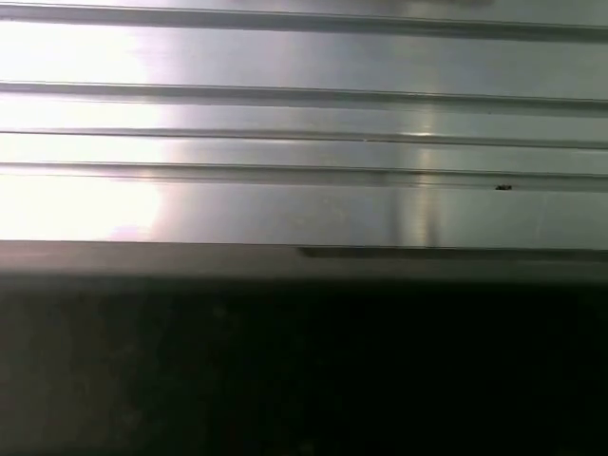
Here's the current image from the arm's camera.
Let me know the depth of the spot at pixel x=356, y=213. Answer in a sentence.
The estimated depth of the spot at pixel x=356, y=213 from the camera is 0.198 meters.

Let me know the depth of the spot at pixel x=210, y=185. Answer in a sentence.
The estimated depth of the spot at pixel x=210, y=185 from the camera is 0.195 meters.

Let me know the depth of the spot at pixel x=524, y=20. Answer in a sentence.
The estimated depth of the spot at pixel x=524, y=20 from the camera is 0.196 meters.

Let me know the depth of the spot at pixel x=64, y=129. Answer in a sentence.
The estimated depth of the spot at pixel x=64, y=129 from the camera is 0.192 meters.

Let me know the depth of the spot at pixel x=322, y=101. Answer in a sentence.
The estimated depth of the spot at pixel x=322, y=101 from the camera is 0.195 meters.

Let me know the depth of the spot at pixel x=33, y=32. Answer in a sentence.
The estimated depth of the spot at pixel x=33, y=32 from the camera is 0.188 meters.

From this vantage point, how far off is the spot at pixel x=432, y=226? Answer in a sentence.
The estimated depth of the spot at pixel x=432, y=226 from the camera is 0.200 meters.

